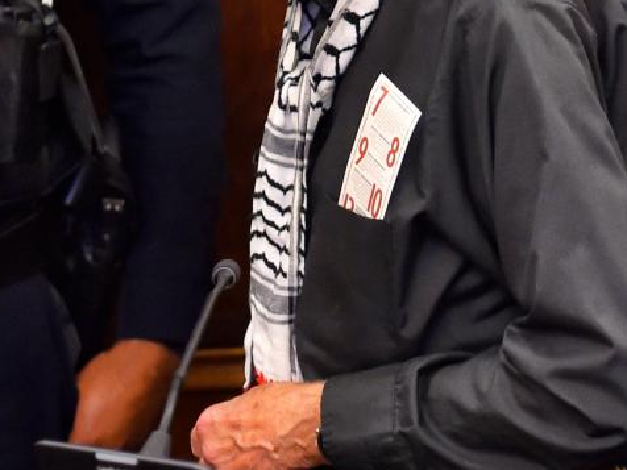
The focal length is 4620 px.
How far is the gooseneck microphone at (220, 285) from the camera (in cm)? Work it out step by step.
Opposite edges: (232, 260), (153, 457)
Real size across the view ≈ 17.3 cm
Apparent size = √((232 − 153)² + (457 − 260)²) = 212 px
Depth = focal length × real size / apparent size = 4620 × 17.3 / 212 = 377.0 cm
